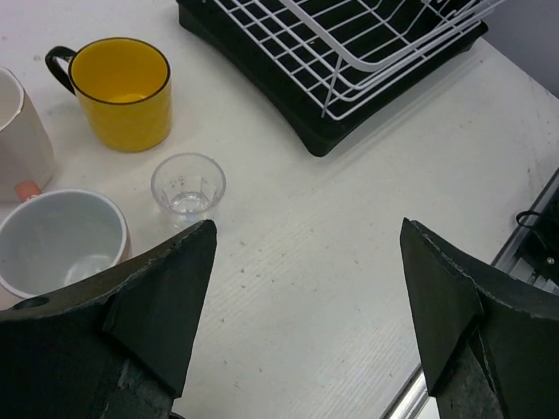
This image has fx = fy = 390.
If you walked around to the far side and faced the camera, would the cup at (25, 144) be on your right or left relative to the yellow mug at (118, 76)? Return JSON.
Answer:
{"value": "right"}
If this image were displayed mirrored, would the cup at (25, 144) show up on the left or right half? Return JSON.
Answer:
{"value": "right"}
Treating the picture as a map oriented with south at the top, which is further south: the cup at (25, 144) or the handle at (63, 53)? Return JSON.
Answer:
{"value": "the handle"}
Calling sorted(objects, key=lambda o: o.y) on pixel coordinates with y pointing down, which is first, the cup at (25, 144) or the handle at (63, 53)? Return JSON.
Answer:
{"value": "the handle"}
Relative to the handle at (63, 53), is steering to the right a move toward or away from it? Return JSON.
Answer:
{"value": "away from"}
